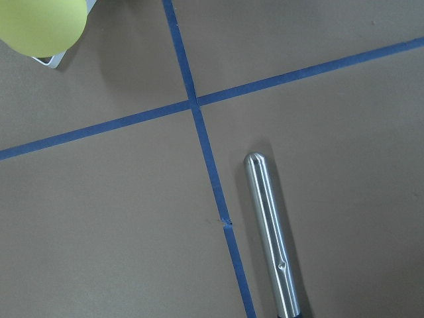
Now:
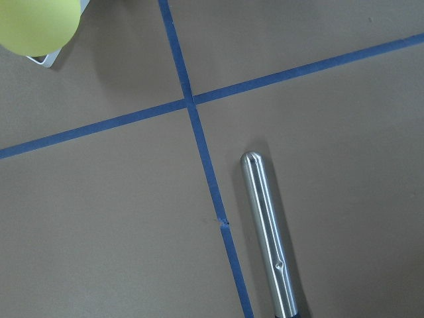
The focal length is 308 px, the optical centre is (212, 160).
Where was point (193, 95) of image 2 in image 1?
[197, 96]
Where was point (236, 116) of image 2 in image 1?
[240, 118]
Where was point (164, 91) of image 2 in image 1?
[169, 92]
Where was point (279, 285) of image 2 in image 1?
[282, 286]
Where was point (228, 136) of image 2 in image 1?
[231, 137]
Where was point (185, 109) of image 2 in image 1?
[189, 110]
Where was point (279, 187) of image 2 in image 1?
[282, 188]
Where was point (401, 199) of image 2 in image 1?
[403, 201]
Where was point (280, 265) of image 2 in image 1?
[283, 266]
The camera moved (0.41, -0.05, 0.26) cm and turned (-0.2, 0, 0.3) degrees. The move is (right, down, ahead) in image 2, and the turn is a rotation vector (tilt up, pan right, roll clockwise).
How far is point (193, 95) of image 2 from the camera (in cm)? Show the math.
Same point in image 1: (197, 96)
Lens distortion: small
With the camera's turn undone = (197, 96) rotated by (0.2, 0, -0.3) degrees = (197, 95)
Disparity in x = 197 - 193 = 4 px, too small to triangulate
Estimated depth ≈ 32.9 cm
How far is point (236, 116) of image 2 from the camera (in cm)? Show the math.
Same point in image 1: (240, 118)
Lens distortion: small
With the camera's turn undone = (240, 118) rotated by (0.2, 0, -0.3) degrees = (240, 117)
Disparity in x = 240 - 236 = 4 px, too small to triangulate
Estimated depth ≈ 33.0 cm
